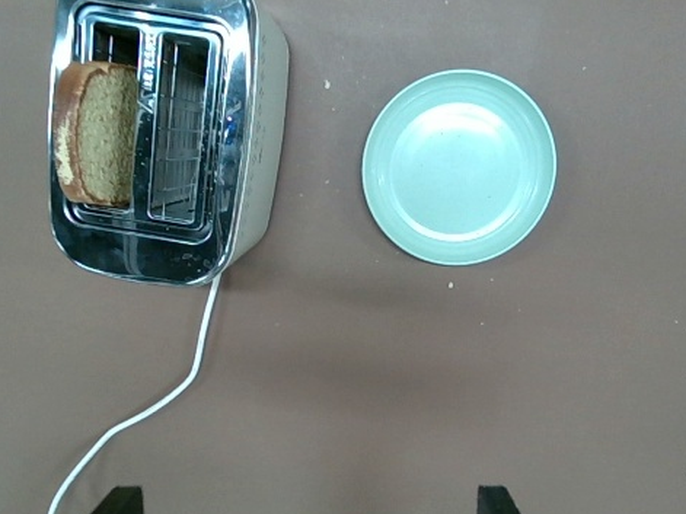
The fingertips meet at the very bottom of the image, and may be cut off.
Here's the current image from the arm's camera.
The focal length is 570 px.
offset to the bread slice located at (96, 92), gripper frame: 0.17 metres left, then 0.18 metres up, then 0.25 metres forward
